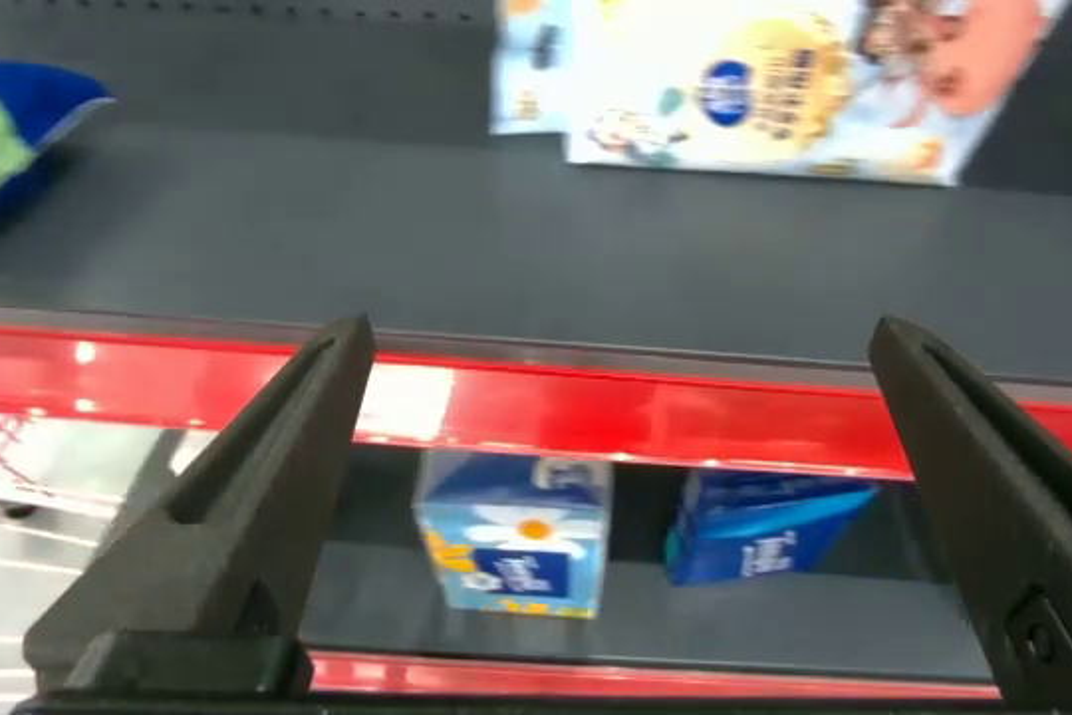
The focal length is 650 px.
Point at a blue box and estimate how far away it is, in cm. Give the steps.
Pixel: (513, 513)
Opposite edges: (419, 526), (605, 541)
Span in the image = sqrt((605 - 419)**2 + (541 - 526)**2) = 187 px
Real span ~ 13.7 cm
Depth = focal length * real span / span in the image = 650 * 13.7 / 187 = 47.6 cm
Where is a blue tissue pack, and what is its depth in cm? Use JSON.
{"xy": [759, 525], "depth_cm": 53.2}
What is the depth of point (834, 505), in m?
0.527
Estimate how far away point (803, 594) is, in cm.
62.3
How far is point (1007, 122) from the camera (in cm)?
39.8
